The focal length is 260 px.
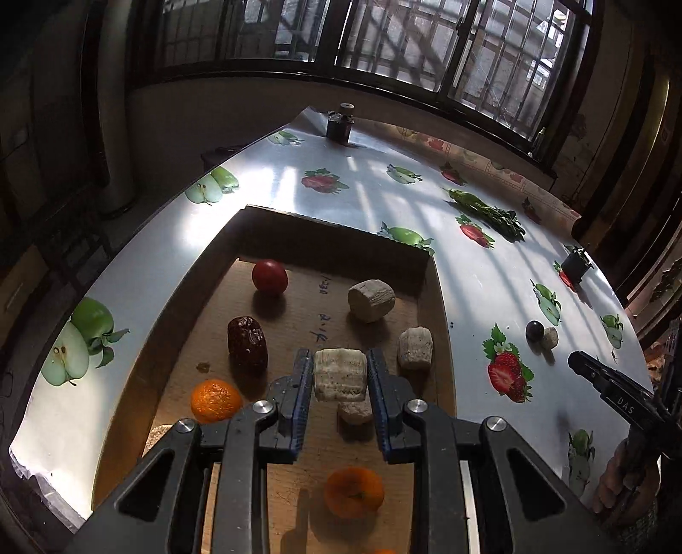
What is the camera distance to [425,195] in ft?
1.48

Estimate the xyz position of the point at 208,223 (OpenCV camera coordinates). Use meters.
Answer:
(-0.154, -0.075, 0.273)

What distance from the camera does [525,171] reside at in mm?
1056

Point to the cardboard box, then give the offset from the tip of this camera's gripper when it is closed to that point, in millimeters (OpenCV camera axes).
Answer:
(298, 232), offset (-42, -90, 129)

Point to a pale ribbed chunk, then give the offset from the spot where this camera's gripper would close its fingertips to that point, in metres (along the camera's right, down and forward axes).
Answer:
[340,374], offset (0.000, 0.001, -0.026)

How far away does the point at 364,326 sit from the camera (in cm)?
22.6

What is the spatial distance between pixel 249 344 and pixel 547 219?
2.736ft

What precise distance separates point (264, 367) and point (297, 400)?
0.10 m

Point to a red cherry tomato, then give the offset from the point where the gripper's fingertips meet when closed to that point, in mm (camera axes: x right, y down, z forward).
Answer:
(270, 277), offset (-57, -43, 79)

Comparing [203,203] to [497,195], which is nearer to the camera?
[203,203]

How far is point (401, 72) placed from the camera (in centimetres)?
98.5

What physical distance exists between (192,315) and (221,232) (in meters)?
0.08

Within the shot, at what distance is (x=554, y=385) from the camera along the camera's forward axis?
0.22 m

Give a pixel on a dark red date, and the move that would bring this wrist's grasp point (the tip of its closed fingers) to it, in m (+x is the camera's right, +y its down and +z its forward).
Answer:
(247,346), offset (-0.062, 0.005, 0.034)

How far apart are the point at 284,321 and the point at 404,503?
6.74 inches

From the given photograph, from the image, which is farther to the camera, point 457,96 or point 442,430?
point 457,96

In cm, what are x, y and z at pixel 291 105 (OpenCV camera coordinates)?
(-24.1, -89.7, 105.2)

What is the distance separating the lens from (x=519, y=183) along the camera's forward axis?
56.9 centimetres

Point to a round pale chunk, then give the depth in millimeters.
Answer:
[371,299], 207 millimeters

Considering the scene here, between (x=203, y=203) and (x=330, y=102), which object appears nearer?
(x=203, y=203)

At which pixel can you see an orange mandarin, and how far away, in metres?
(354,492), 0.112 metres

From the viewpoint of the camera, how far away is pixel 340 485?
0.12 meters

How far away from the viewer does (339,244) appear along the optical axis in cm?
26.3
